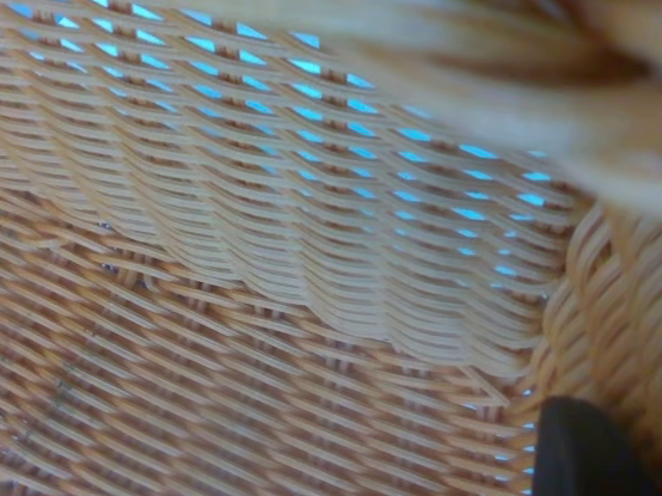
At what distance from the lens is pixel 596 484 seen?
94 millimetres

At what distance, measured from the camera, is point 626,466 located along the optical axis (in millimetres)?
98

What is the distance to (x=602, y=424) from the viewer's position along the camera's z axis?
0.110m

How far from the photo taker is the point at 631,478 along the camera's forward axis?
9.5cm

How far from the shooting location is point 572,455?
102 millimetres

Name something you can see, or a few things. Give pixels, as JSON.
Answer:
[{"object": "brown basket", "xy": [257, 318]}]
